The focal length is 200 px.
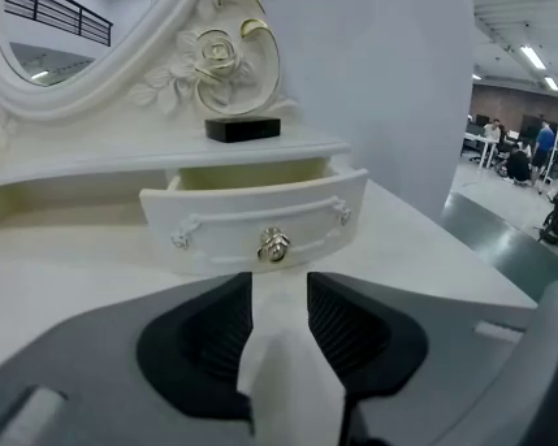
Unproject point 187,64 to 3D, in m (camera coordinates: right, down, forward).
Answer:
(-0.120, -0.196, 0.183)

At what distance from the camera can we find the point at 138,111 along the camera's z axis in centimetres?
20.6

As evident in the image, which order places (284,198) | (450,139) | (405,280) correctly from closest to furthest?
(284,198) < (405,280) < (450,139)

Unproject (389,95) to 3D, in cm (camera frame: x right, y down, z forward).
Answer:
(22.5, -24.5, 30.4)

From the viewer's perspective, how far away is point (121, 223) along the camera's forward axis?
217 mm

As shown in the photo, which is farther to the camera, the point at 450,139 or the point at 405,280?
the point at 450,139

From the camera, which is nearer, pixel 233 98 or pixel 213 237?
pixel 213 237

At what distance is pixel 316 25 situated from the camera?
0.211 m

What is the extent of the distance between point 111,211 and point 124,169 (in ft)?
0.490

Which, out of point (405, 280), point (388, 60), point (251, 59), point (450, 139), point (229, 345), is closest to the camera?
point (229, 345)

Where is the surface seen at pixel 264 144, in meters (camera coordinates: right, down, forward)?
(-0.013, -0.070, 0.165)

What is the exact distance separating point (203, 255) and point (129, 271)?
92mm

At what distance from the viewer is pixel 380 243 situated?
0.199m

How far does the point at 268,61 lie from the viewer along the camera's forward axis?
0.672 feet

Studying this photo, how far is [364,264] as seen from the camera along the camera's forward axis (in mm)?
178

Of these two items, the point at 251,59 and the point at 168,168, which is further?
the point at 251,59

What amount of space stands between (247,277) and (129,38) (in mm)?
307

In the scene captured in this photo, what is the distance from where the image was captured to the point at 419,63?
0.271 metres

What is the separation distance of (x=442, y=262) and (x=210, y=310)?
215 millimetres

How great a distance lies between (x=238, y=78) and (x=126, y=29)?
0.170m

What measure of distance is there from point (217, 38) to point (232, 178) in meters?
0.184

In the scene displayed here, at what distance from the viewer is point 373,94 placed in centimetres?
29.7

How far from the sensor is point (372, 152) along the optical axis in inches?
14.48
